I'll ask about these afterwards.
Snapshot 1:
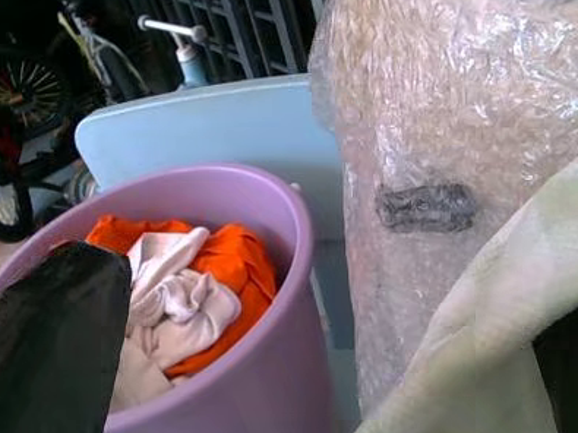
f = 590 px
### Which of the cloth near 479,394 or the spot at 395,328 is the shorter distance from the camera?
the cloth near 479,394

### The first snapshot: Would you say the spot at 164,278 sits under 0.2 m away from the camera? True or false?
false

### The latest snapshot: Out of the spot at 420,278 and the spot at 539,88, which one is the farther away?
the spot at 420,278

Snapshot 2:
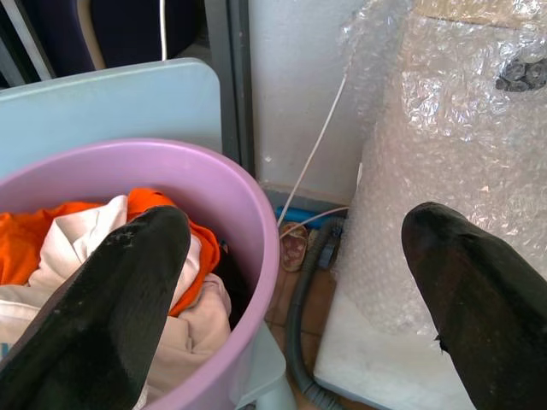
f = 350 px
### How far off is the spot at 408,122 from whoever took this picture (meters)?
0.244 m

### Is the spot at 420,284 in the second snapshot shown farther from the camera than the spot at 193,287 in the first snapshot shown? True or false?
false

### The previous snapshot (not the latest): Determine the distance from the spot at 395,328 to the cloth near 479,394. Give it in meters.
0.169 m

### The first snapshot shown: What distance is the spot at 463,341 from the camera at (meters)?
0.079 m

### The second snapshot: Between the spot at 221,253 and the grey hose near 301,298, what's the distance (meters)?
0.511 m

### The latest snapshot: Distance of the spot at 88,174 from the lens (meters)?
0.418 m

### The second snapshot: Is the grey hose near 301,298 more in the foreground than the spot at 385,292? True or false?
false

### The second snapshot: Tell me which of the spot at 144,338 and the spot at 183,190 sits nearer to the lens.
the spot at 144,338

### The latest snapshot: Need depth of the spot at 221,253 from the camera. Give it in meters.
0.447 m

